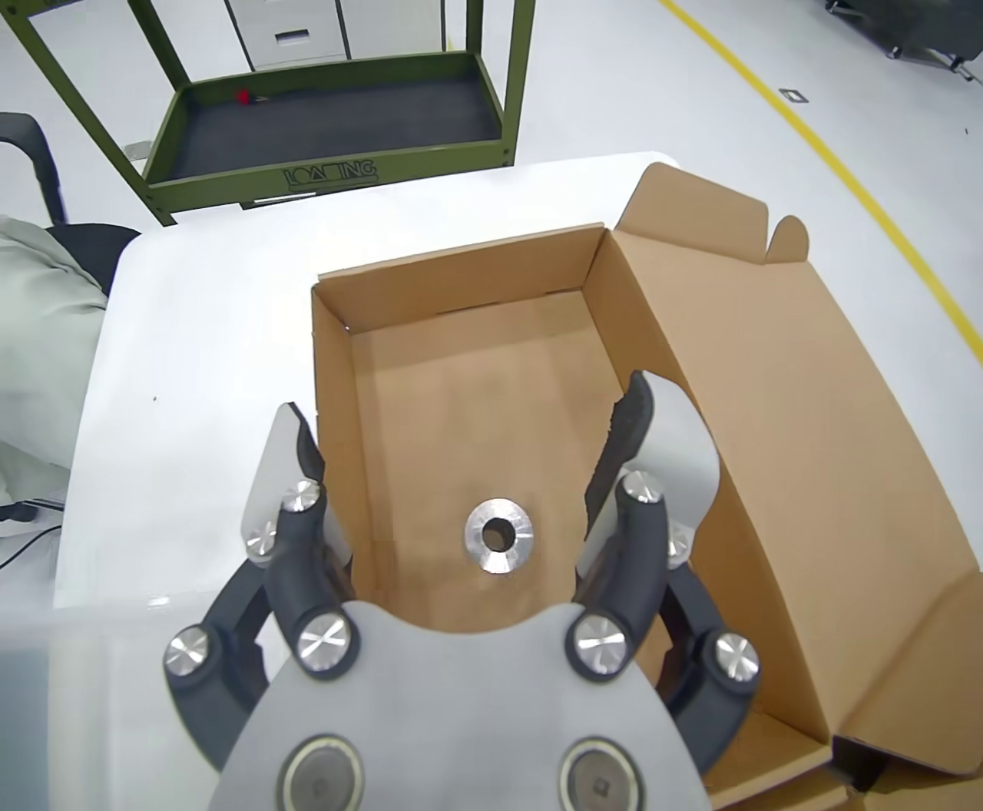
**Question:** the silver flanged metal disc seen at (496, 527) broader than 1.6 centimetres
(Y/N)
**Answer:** Y

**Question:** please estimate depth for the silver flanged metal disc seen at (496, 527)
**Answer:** 20.3 centimetres

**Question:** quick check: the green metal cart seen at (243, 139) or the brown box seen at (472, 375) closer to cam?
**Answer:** The brown box

